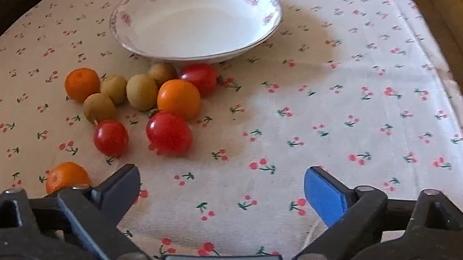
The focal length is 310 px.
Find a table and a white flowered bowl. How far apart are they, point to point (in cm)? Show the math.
Table: at (363, 76), depth ≈ 28.9 cm
White flowered bowl: at (272, 19), depth ≈ 31.5 cm
Offset across the image ≈ 10.9 cm
Depth offset = 31.5 - 28.9 = 2.6 cm
Straight-line distance = sqrt(offset across the image^2 + depth offset^2) = sqrt(10.9^2 + 2.6^2) = 11.2 cm
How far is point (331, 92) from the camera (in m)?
0.276
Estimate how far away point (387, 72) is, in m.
0.288
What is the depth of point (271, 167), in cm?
22.5
